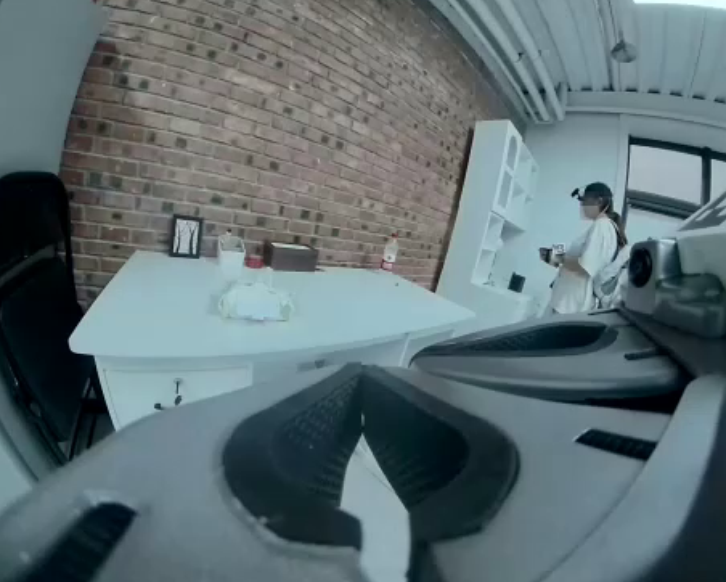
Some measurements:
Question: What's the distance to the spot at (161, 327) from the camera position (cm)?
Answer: around 39.6 centimetres

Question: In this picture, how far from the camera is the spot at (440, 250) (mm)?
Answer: around 1717 millimetres

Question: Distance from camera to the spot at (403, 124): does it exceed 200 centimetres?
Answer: no

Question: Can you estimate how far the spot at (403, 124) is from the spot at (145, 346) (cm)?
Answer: around 141.1 centimetres

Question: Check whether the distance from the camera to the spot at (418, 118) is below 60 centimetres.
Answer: no

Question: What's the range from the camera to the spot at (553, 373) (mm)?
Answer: around 67 millimetres

